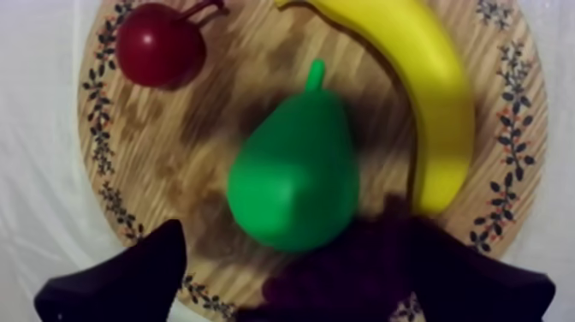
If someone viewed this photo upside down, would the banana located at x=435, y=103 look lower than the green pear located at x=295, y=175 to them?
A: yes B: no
A

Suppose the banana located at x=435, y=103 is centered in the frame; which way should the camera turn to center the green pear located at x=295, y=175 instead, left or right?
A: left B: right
A

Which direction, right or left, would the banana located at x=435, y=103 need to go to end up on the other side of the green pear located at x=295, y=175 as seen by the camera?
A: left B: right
A

